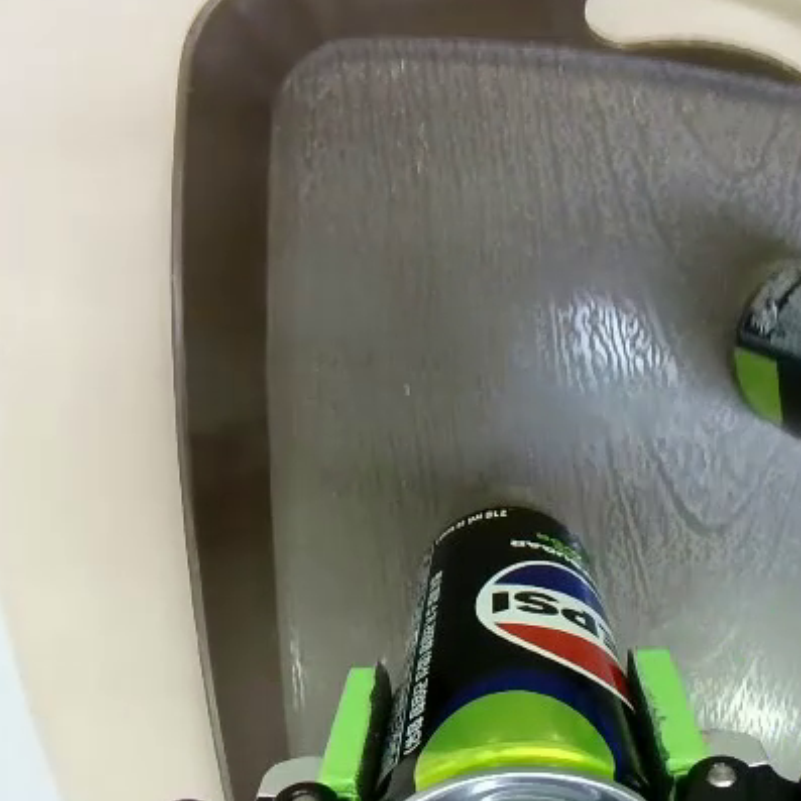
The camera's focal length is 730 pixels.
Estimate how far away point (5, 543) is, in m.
0.213
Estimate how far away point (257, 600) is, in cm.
21.7
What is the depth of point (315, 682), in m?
0.237
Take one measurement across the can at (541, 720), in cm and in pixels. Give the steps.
Physical span ≈ 4.2 cm
Opposite edges: (389, 726), (633, 717)
Span in pixels = √((633 - 389)² + (726 - 717)²) = 244 px
